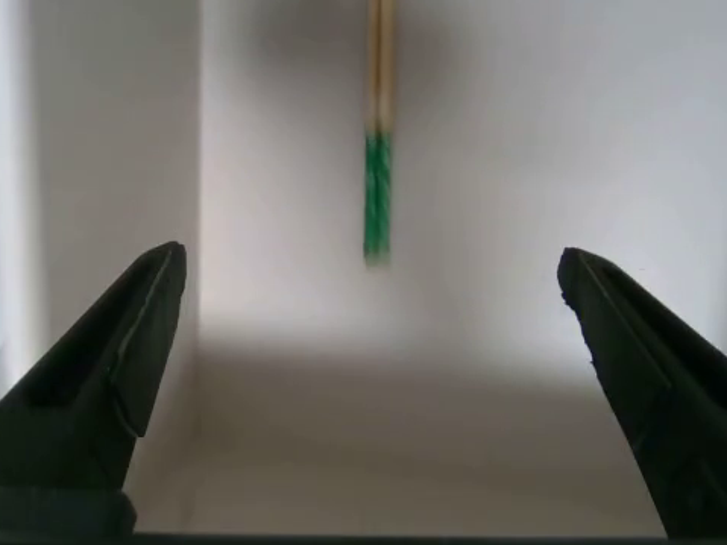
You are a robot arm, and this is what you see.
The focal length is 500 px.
Operator: How far off is point (161,469) from whoever took this picture?
Robot: About 9.7in.
Operator: So how far away from us is point (151,119) in this picture?
Robot: The camera is 9.1in from point (151,119).
Operator: How much farther from the viewer is point (173,132) than point (85,135)?
Robot: Approximately 2.1in.
Operator: What's the range from the camera to point (190,509)?
Robot: Approximately 8.7in.
Operator: i need the depth for point (103,226)
Robot: It's roughly 8.3in from the lens.
